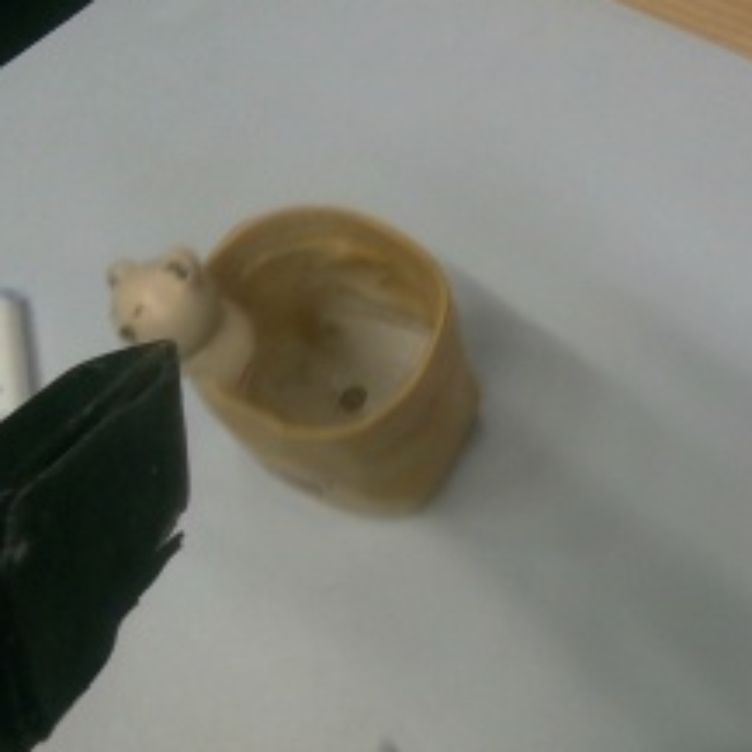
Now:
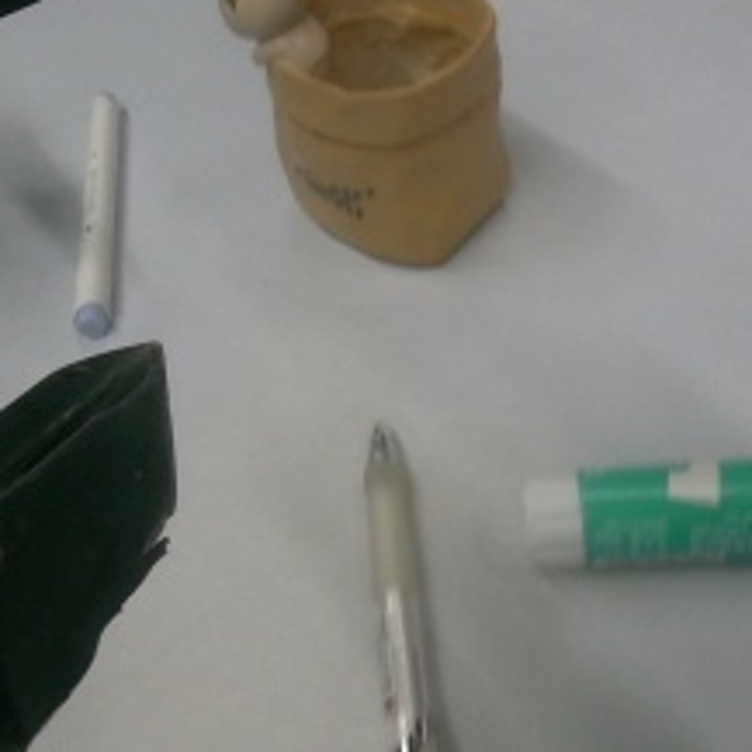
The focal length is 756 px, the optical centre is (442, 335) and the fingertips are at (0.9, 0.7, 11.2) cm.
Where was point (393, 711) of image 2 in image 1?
out of view
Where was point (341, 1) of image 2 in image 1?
[258, 246]
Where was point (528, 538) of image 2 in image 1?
out of view
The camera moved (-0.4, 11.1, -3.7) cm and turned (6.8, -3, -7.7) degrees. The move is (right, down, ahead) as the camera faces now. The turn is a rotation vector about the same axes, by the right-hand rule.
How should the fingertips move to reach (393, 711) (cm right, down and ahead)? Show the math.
Same point in image 1: out of view, so can't triangulate
Depth ~ 18.7 cm
Right of the camera = (x - centre x) * depth / focal length = (393 - 442) * 18.7 / 756 = -1.2 cm
Down from the camera = (y - centre y) * depth / focal length = (711 - 335) * 18.7 / 756 = 9.3 cm
Offset = (right, down, depth) - fingertips = (-1.2, 9.3, 18.7) - (0.9, 0.7, 11.2) = (-2.1, 8.6, 7.5) cm
Is that point where the fingertips would close? no
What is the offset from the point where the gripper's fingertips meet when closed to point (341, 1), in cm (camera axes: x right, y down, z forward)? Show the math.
Same point in image 1: (258, 246)
Lens distortion: small
With the camera's turn undone = (258, 246) rotated by (-6.8, 3, 7.7) degrees = (308, 316)
Disparity in y = 316 - 1 = 315 px
Pixels from centre = 316 - 335 = -19 px
Depth = (focal length * move down - pixels from centre * move ahead) / disparity = (756 * 11.1 - (-19) * (-3.7)) / 315 = (8391.6 - 70.3) / 315 = 8321.3 / 315 = 26.4 cm
Right of the camera = (x - centre x) * depth / focal length = (341 - 442) * 26.4 / 756 = -3.5 cm
Down from the camera = (y - centre y) * depth / focal length = (1 - 335) * 26.4 / 756 = -11.7 cm
Offset = (right, down, depth) - fingertips = (-3.5, -11.7, 26.4) - (0.9, 0.7, 11.2) = (-4.4, -12.4, 15.2) cm
Is that point where the fingertips would close? no
